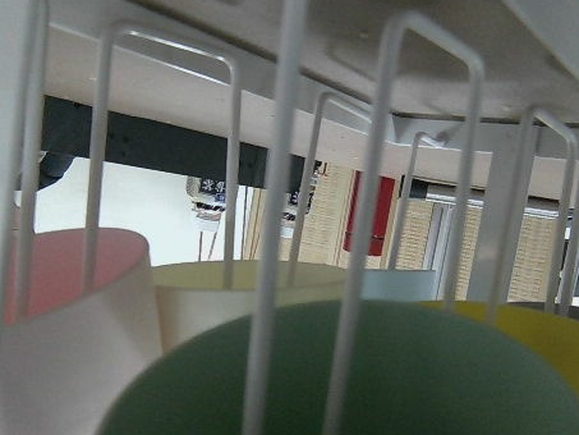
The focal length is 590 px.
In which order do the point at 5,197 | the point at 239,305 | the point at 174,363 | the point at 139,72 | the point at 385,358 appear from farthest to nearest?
the point at 139,72 > the point at 239,305 > the point at 385,358 > the point at 174,363 > the point at 5,197

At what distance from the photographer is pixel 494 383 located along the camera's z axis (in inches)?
5.20

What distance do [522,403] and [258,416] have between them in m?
0.060

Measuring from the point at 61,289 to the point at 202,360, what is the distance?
46mm

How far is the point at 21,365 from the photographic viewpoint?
0.407 ft

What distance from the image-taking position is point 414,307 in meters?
0.139

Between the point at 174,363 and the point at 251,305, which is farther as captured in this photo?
the point at 251,305

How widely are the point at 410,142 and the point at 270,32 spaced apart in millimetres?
132

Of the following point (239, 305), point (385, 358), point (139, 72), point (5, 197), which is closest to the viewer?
point (5, 197)

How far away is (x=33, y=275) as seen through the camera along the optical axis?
0.511 feet

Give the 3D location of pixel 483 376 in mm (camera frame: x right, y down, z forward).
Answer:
(45, 37, 134)

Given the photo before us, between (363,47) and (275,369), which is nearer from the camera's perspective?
(275,369)

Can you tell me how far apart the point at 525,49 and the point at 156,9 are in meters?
0.110

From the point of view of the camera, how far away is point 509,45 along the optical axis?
6.16 inches

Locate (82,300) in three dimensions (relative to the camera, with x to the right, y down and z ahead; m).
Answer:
(-0.045, 0.018, 0.131)

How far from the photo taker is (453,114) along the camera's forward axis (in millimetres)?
268

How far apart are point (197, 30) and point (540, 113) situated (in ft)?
0.375

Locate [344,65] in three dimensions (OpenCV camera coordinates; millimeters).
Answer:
(20, -54, 214)

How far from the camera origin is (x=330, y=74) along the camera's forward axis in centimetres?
23.3

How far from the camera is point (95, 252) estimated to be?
15.9 cm

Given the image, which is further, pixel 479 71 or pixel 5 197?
pixel 479 71

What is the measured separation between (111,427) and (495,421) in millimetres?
83

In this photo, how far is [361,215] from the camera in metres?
0.114
